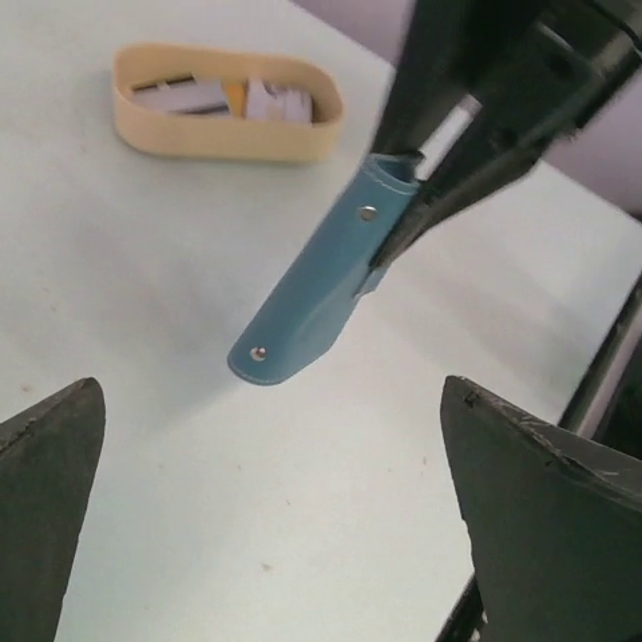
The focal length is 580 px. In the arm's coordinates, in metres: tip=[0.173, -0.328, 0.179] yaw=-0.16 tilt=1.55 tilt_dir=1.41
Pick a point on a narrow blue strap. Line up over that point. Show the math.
Narrow blue strap: at (297, 324)
Going straight down, the gripper lands at: (194, 573)
Offset right in the image: about 0.021 m
Offset up in the image: about 0.062 m
Image right, in the arm's axes = (cos(yaw), sin(yaw)) = (cos(-0.16), sin(-0.16)) = (0.987, -0.159)
Image up, in the arm's axes = (-sin(yaw), cos(yaw)) = (0.159, 0.987)
Move = offset right * image right + offset up * image up = 0.021 * (0.987, -0.159) + 0.062 * (0.159, 0.987) = (0.031, 0.058) m
Target = tip + move = (0.173, -0.328) + (0.031, 0.058) = (0.204, -0.270) m
Length of the move = sqrt(0.031^2 + 0.058^2) = 0.066 m
Lined up to begin with (within 0.02 m)? 0.066 >= 0.02, so no
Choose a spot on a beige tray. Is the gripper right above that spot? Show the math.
Beige tray: at (198, 137)
Going straight down, the gripper lands at: (194, 573)
Offset right in the image: about -0.028 m
Offset up in the image: about 0.307 m
Image right, in the arm's axes = (cos(yaw), sin(yaw)) = (cos(-0.16), sin(-0.16)) = (0.987, -0.159)
Image up, in the arm's axes = (-sin(yaw), cos(yaw)) = (0.159, 0.987)
Move = offset right * image right + offset up * image up = -0.028 * (0.987, -0.159) + 0.307 * (0.159, 0.987) = (0.021, 0.307) m
Target = tip + move = (0.173, -0.328) + (0.021, 0.307) = (0.194, -0.021) m
Length of the move = sqrt(0.021^2 + 0.307^2) = 0.308 m
Lined up (within 0.02 m)? 0.308 >= 0.02, so no
